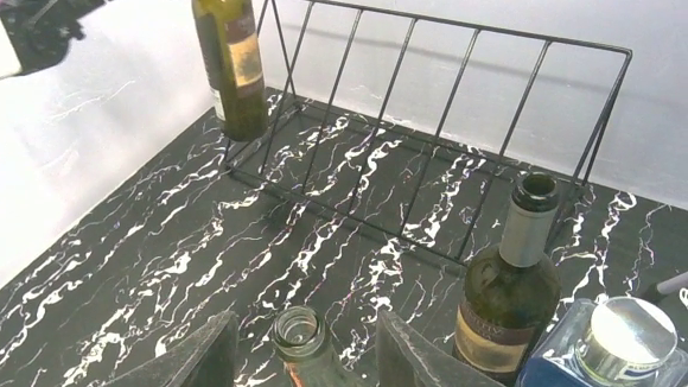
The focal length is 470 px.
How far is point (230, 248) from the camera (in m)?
0.693
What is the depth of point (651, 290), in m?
0.534
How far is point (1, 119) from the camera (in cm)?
68.3
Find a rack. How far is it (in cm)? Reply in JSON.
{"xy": [242, 162], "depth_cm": 80.9}
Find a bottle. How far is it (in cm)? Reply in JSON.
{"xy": [223, 13], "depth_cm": 55.7}
